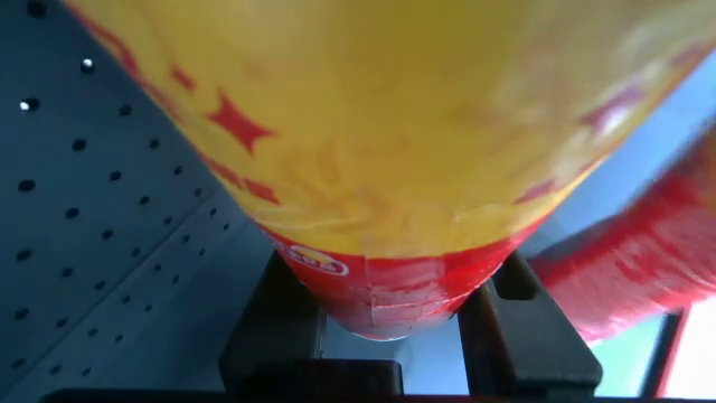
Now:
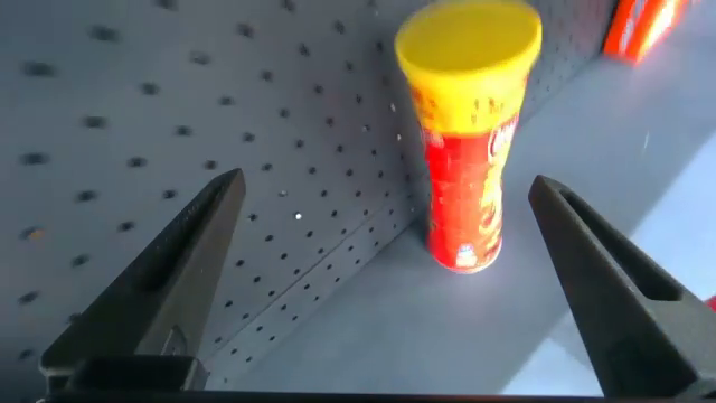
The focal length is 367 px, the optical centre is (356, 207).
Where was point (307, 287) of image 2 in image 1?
[158, 268]
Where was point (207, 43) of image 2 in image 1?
out of view
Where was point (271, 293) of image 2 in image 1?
[99, 286]
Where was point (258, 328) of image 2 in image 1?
[91, 332]
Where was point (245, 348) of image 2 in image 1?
[77, 360]
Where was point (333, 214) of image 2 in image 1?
[178, 171]
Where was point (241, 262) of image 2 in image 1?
[26, 254]
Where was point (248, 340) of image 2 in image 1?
[80, 349]
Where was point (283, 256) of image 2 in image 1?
[107, 236]
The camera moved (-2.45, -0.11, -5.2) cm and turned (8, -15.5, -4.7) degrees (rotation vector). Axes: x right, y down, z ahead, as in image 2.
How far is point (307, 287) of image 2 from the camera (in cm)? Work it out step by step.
In image 1: (158, 268)
Lens distortion: small
Without the rotation = (158, 268) rotated by (-8, 15.5, 4.7) degrees = (263, 302)
Disparity in x = 263 − 307 = -44 px
Pixels from centre = 263 − 356 = -93 px
Depth = (focal length × move right − pixels from centre × move ahead) / disparity = (367 × (-2.45) − (-93) × (-5.2)) / (-44) = (-899.15 − 483.6) / (-44) = -1382.75 / (-44) = 31.4 cm
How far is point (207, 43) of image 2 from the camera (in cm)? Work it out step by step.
In image 1: out of view, so can't triangulate
Depth ≈ 15.4 cm
